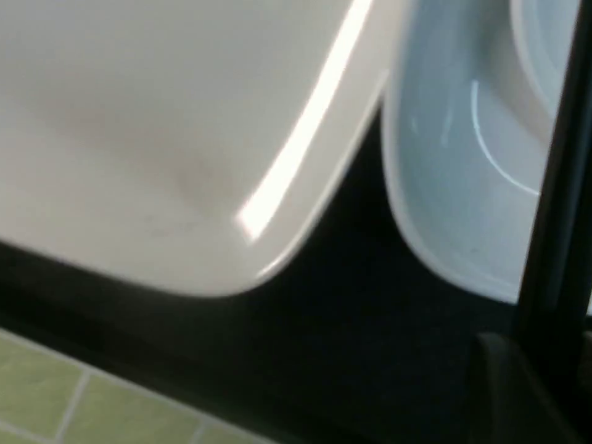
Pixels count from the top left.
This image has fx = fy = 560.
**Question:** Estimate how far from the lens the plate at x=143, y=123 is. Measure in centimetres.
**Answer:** 17.6 centimetres

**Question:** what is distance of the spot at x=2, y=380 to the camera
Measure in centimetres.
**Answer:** 22.0 centimetres

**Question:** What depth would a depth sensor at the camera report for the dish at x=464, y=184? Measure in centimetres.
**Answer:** 17.9 centimetres

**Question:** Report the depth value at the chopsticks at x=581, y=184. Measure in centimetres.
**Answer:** 10.3 centimetres

